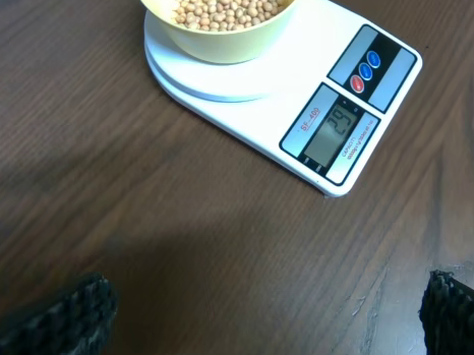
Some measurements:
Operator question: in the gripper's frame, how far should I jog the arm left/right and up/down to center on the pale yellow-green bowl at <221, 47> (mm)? 33 millimeters to the left, then 54 millimeters up
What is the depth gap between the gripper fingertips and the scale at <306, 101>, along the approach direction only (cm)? 18.4 centimeters
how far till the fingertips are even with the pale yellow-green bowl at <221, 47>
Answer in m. 0.162 meters
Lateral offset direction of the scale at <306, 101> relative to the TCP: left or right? Right
